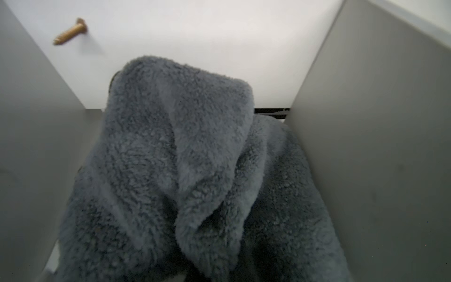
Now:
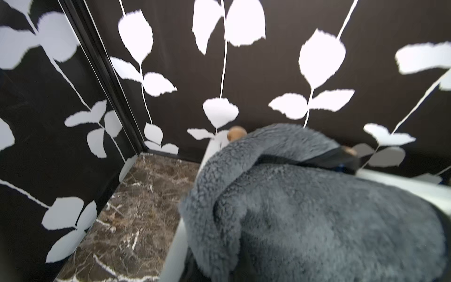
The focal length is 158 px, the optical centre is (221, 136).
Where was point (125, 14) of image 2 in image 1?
out of view
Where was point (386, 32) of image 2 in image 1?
out of view
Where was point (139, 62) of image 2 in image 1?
out of view
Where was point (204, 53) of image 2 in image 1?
out of view
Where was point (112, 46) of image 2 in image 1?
out of view
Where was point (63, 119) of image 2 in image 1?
out of view
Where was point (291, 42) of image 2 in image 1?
out of view
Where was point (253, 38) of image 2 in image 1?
out of view
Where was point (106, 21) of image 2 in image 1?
out of view
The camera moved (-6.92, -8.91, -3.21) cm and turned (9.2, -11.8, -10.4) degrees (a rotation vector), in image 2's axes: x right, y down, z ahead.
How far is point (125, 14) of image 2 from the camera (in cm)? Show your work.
Same point in image 1: out of view, so can't triangulate
Estimated depth ≈ 32.2 cm
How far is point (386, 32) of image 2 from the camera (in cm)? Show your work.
Same point in image 1: out of view, so can't triangulate
Estimated depth ≈ 25.7 cm
